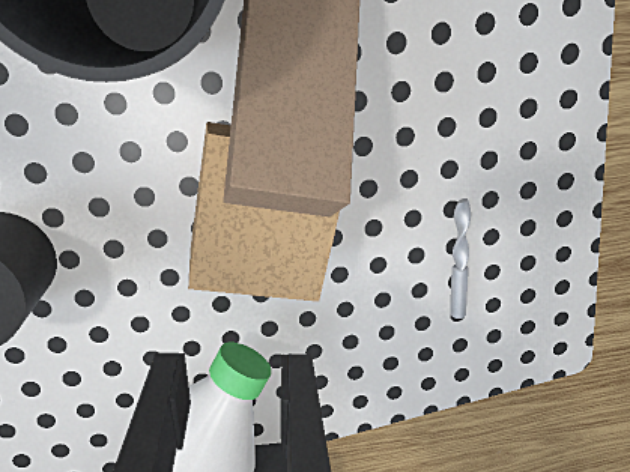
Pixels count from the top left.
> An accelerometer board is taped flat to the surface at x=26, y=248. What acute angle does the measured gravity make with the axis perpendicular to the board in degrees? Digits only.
90
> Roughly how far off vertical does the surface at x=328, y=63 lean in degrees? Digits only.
60
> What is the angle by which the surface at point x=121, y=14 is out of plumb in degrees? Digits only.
90
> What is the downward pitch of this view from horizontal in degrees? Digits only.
67
